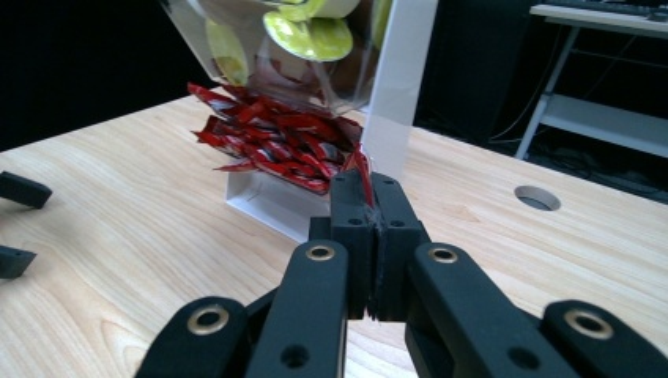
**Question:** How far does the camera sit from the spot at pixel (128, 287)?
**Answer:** 262 millimetres

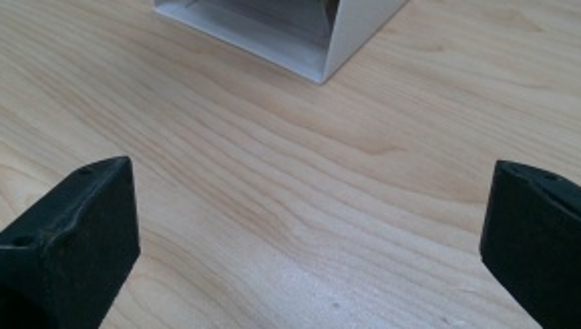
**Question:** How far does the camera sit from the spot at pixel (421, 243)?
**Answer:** 186 millimetres

